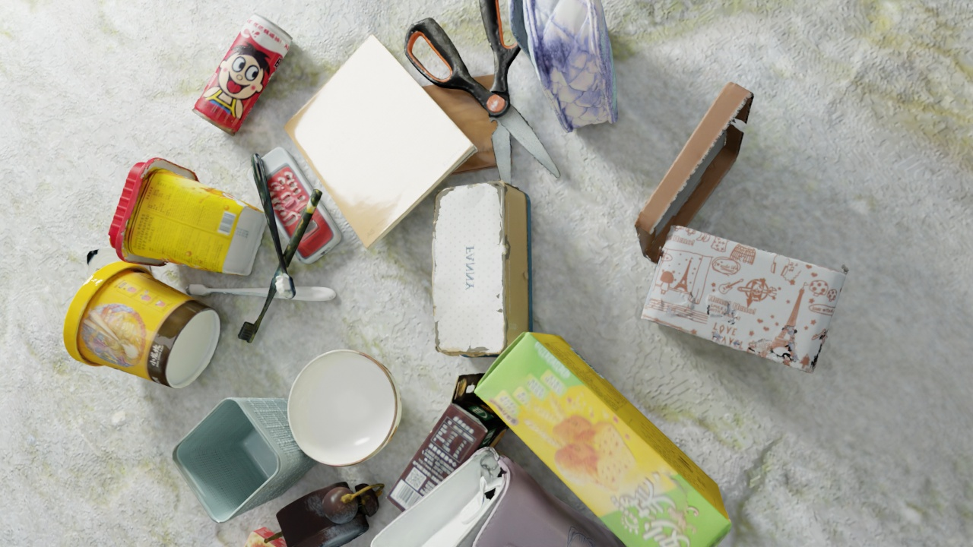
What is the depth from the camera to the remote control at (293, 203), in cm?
77.7
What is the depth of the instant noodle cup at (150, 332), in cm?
75.3
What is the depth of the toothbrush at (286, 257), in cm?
75.4
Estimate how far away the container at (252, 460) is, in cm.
70.1
